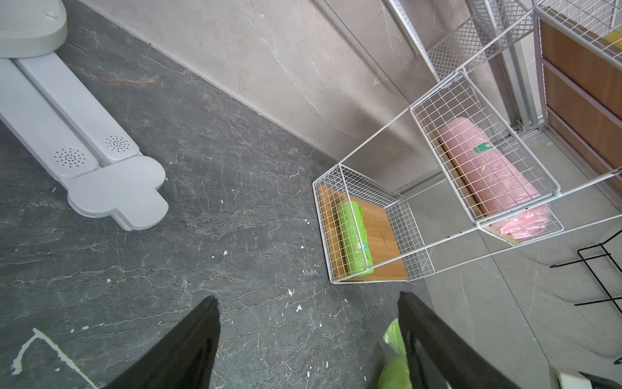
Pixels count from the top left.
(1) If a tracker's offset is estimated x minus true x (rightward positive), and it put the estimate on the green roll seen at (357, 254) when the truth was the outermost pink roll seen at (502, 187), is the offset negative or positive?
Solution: negative
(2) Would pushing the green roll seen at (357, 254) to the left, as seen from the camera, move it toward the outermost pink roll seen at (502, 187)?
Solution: no
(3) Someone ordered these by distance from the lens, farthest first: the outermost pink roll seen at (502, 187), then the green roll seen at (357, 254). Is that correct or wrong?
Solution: wrong
